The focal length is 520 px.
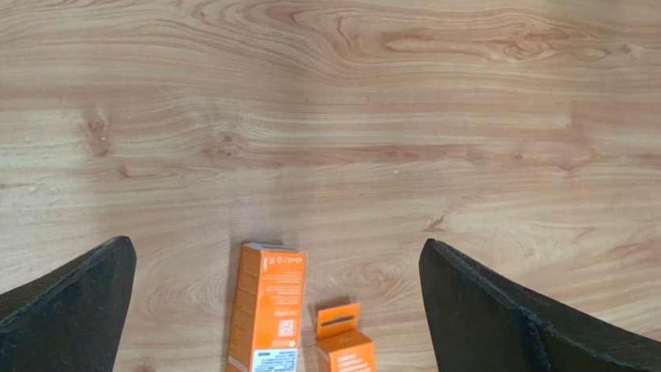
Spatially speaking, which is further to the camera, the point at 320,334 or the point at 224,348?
the point at 320,334

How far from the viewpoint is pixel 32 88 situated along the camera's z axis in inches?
12.62

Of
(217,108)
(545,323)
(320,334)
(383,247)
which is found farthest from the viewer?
(383,247)

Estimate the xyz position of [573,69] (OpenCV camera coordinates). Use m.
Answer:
(0.234, -0.113, 0.526)

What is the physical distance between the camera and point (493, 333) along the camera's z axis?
0.104 metres

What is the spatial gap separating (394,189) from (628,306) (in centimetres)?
30.1

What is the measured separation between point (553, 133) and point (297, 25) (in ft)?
0.893

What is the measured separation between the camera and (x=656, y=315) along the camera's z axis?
573 millimetres

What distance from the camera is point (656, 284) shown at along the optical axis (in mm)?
574

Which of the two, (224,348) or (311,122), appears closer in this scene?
(224,348)

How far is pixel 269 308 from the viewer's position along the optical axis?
1.161 feet

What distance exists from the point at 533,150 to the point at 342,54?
0.211m

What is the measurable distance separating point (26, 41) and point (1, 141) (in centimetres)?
6.8

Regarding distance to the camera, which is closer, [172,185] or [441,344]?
[441,344]

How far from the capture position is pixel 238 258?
38.0 centimetres

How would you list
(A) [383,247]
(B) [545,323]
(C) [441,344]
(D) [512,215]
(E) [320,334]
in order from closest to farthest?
(B) [545,323]
(C) [441,344]
(E) [320,334]
(A) [383,247]
(D) [512,215]

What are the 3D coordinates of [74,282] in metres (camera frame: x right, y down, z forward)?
(-0.052, 0.020, 0.100)

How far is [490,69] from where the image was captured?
48.2 centimetres

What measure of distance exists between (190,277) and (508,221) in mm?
293

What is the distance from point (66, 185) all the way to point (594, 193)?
48.2 cm

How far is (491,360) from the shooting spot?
0.105m

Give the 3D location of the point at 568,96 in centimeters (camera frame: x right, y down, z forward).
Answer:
(22.8, -8.6, 52.2)

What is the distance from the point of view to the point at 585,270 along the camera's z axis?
0.530 meters
